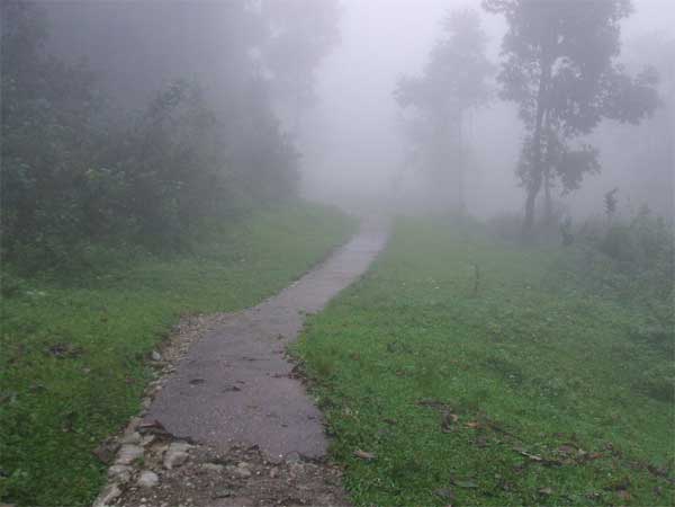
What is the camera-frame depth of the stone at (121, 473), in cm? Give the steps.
Edge pixels: (107, 474), (131, 474)
Actual size across the line of sight ≈ 24.4 cm
Size in pixels = 131 - 107 = 24 px
Focal length ≈ 560 px
Depth = focal length · actual size / size in pixels = 560 · 24.4 / 24 = 569.3 cm
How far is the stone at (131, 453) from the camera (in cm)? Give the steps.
Edge pixels: (114, 462), (144, 448)
Actual size across the line of sight ≈ 36.5 cm
Size in pixels = √((144 - 114)² + (462 - 448)²) = 33 px
Depth = focal length · actual size / size in pixels = 560 · 36.5 / 33 = 619.4 cm
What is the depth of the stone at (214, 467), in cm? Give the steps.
Edge pixels: (202, 466), (223, 468)
Actual size across the line of sight ≈ 22.5 cm
Size in pixels = √((223 - 202)² + (468 - 466)²) = 21 px
Depth = focal length · actual size / size in pixels = 560 · 22.5 / 21 = 600.0 cm
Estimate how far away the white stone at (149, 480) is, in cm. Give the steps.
Edge pixels: (137, 478), (159, 478)
Actual size across the line of sight ≈ 22.0 cm
Size in pixels = 159 - 137 = 22 px
Depth = focal length · actual size / size in pixels = 560 · 22.0 / 22 = 560.0 cm
